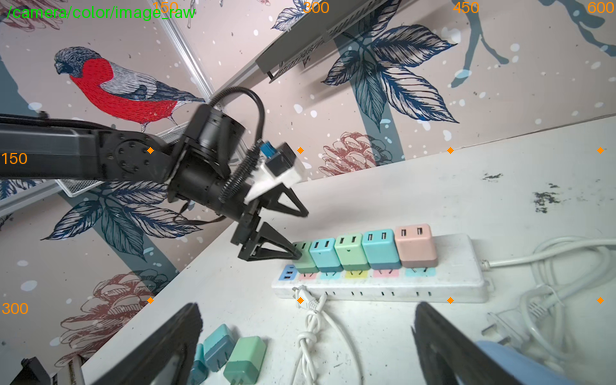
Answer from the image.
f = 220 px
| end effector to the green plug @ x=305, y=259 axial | 0.198 meters. |
